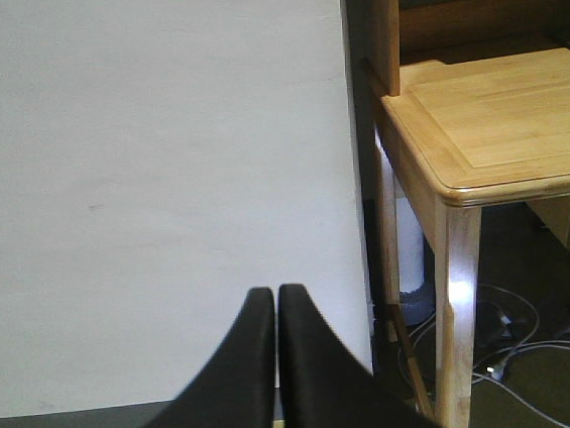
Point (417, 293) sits 1320 mm from the camera.
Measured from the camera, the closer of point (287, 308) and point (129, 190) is point (287, 308).
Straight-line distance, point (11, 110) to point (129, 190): 215 mm.
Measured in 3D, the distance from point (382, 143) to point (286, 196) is 187 mm.
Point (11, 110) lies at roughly 763 mm from the camera.
